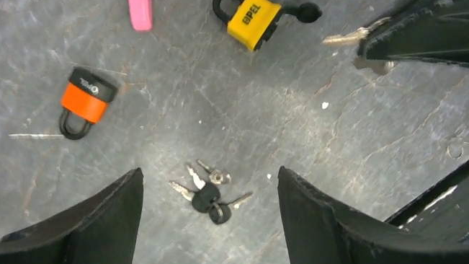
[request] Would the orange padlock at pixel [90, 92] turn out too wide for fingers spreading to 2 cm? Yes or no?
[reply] Yes.
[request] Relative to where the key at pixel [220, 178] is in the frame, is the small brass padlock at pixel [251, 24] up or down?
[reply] up
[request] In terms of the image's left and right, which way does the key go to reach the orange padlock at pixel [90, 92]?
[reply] left
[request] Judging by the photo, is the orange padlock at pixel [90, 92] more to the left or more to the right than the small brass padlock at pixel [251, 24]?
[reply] left
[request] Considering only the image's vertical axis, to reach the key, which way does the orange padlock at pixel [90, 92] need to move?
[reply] down
